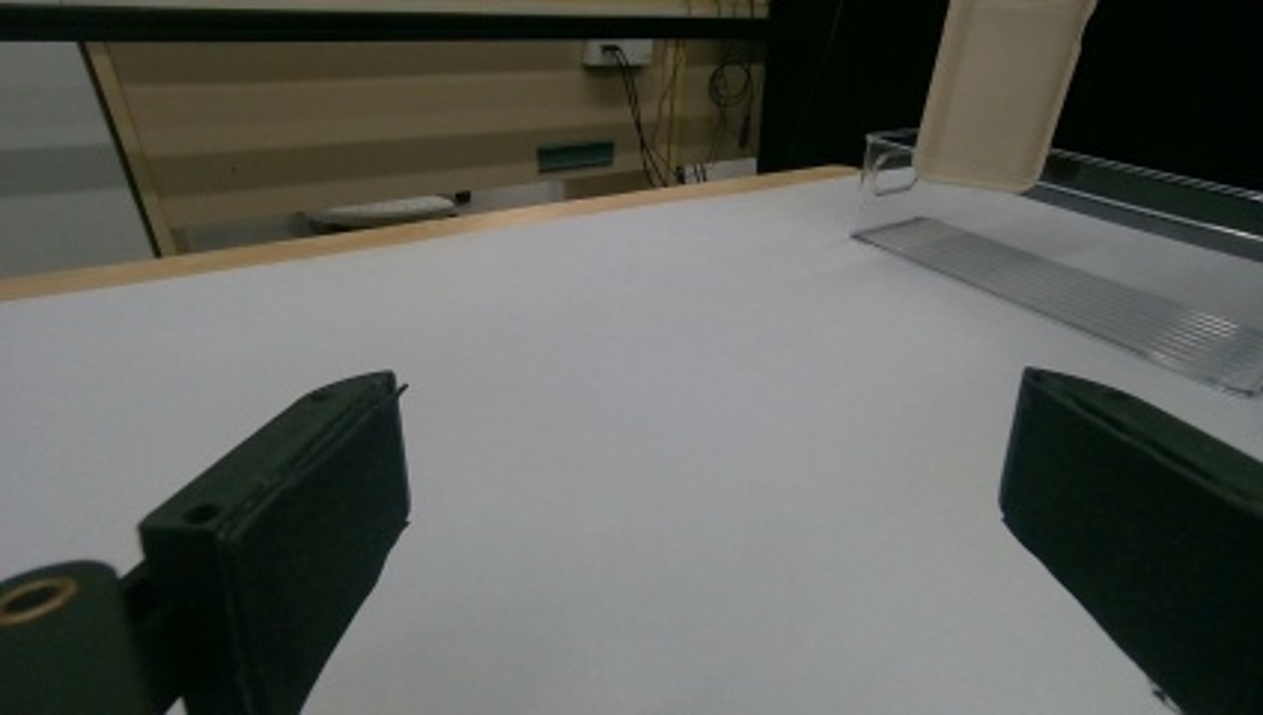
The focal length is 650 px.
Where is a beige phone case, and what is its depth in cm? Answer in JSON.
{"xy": [1011, 37], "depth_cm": 39.5}
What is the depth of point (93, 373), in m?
0.284
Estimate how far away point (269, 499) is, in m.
0.062
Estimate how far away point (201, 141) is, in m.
1.202
